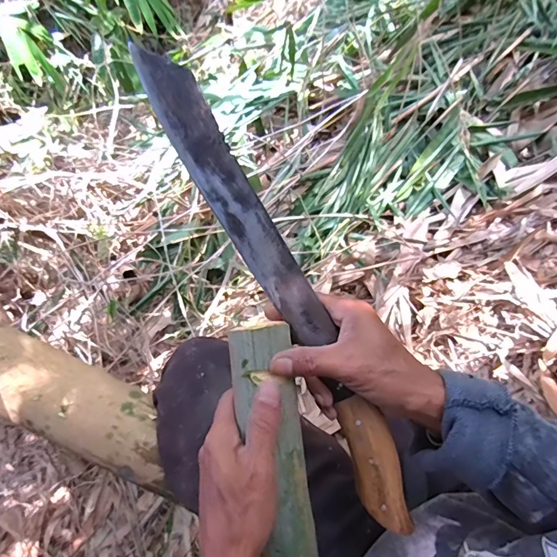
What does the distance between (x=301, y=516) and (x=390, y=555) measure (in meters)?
0.112

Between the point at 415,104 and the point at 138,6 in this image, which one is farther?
the point at 138,6

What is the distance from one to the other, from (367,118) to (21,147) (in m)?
2.039

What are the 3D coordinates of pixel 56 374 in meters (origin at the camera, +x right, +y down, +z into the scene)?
(-0.272, 0.118, 0.505)

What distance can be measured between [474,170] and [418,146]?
0.792ft

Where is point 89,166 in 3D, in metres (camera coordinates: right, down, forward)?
(-0.858, -0.510, 1.866)

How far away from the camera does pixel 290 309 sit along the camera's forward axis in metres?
0.339

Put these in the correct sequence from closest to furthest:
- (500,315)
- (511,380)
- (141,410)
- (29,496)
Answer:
(141,410) < (511,380) < (500,315) < (29,496)

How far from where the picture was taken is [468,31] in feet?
4.560

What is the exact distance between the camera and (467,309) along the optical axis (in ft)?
3.472

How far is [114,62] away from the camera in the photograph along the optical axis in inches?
87.55

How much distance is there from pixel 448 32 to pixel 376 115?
0.530 meters

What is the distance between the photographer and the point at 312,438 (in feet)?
1.530

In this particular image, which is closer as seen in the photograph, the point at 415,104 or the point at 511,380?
the point at 511,380

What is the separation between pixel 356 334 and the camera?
0.308 meters

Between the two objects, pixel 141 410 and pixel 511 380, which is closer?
pixel 141 410

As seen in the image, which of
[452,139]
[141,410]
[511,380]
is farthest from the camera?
[452,139]

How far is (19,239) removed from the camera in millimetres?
1646

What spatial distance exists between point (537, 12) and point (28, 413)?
4.928 feet

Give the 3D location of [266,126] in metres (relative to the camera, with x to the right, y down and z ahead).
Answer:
(-0.052, -0.657, 1.778)

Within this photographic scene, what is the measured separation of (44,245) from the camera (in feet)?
5.574

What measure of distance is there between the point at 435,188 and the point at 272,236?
3.434ft

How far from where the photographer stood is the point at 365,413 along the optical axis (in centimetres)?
32.7
